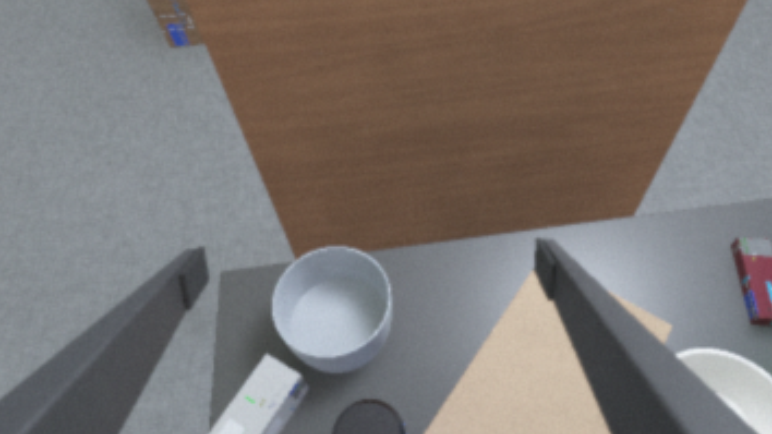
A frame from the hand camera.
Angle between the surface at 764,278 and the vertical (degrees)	90
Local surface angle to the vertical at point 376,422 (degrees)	90
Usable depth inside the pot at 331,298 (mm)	56
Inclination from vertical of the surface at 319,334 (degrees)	90
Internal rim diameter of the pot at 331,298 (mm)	111
